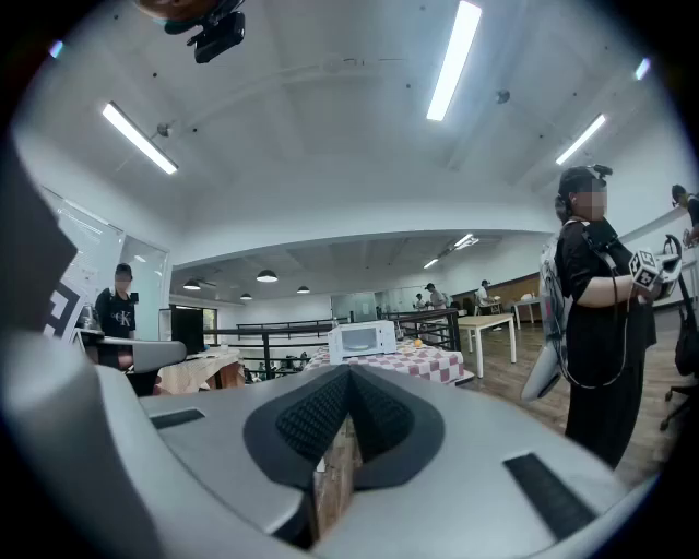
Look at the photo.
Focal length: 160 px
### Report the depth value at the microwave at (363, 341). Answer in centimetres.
~141.5 cm

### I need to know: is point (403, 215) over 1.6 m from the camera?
yes

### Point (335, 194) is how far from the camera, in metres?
~2.329 m

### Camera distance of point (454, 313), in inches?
~77.1 in

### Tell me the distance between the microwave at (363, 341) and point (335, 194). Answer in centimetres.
~206.8 cm

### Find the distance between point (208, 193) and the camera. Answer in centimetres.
~242.3 cm

